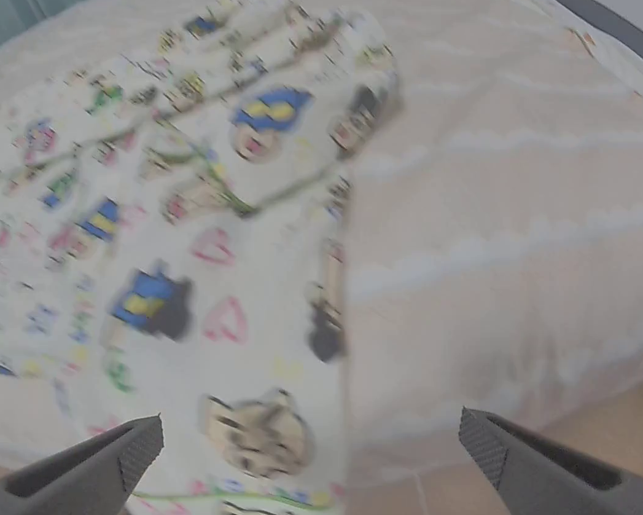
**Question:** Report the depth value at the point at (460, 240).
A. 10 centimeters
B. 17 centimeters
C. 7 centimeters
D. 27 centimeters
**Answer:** B

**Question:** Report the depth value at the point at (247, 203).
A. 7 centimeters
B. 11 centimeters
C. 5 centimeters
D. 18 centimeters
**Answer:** D

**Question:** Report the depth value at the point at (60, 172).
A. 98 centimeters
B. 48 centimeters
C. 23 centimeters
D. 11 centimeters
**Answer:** C

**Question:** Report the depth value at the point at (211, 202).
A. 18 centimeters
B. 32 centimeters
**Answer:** A

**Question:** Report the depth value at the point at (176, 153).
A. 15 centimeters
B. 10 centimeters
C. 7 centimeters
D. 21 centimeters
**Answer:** D

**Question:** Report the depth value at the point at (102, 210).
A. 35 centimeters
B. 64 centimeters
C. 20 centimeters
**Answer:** C

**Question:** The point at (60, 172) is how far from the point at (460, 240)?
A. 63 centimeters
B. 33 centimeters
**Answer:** B

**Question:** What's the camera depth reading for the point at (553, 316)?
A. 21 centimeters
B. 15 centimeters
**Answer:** B

